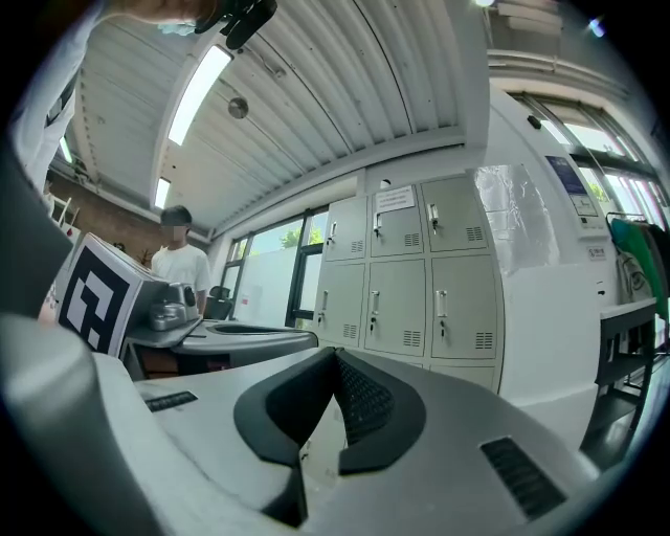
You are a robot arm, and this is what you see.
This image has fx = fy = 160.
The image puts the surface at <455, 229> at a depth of 60.2 centimeters.
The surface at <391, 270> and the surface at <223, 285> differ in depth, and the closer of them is the surface at <391, 270>.
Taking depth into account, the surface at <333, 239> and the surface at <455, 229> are 66.4 centimeters apart.
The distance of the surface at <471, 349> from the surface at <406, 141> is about 182.6 centimeters.
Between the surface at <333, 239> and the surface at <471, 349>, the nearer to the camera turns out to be the surface at <471, 349>.
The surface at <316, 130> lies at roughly 139.1 centimeters from the camera.
